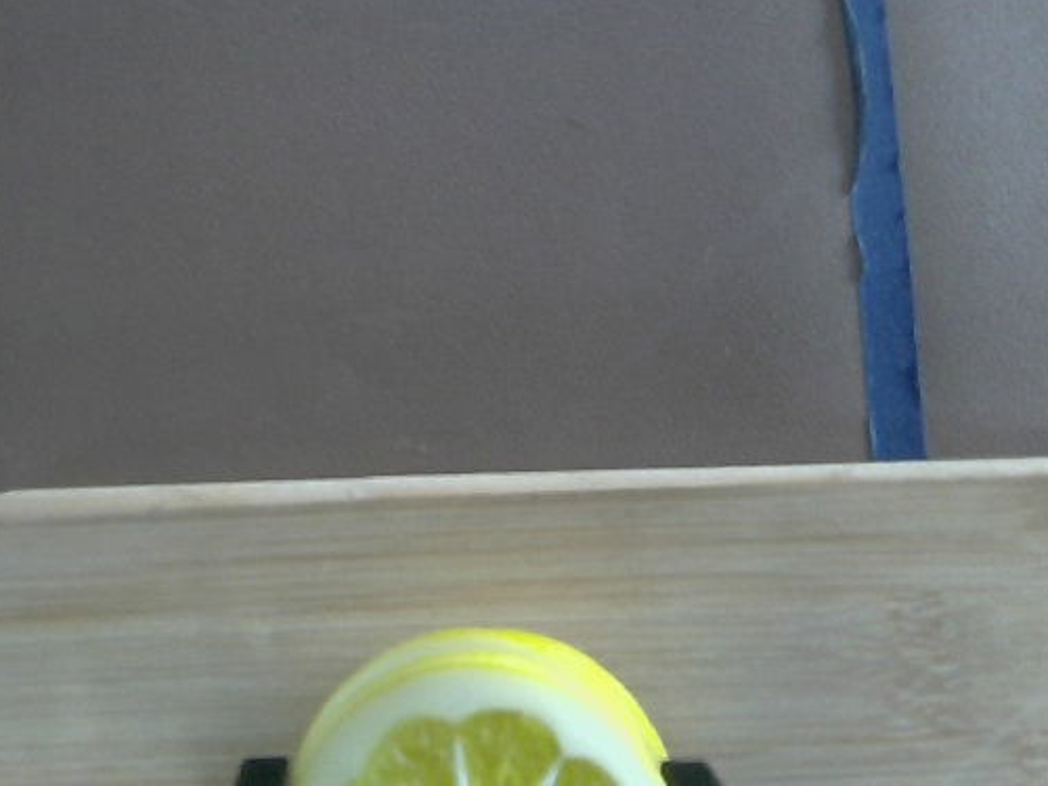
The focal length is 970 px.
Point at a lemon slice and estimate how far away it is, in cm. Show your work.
Pixel: (462, 707)
Endpoints: (323, 707), (640, 707)
Size in the image = 640 − 323 = 317 px
True size ≈ 4.6 cm
Depth = focal length × true size ÷ size in the image = 970 × 4.6 ÷ 317 = 14.1 cm
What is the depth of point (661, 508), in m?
0.163
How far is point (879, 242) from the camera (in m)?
0.184
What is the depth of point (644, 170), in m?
0.186
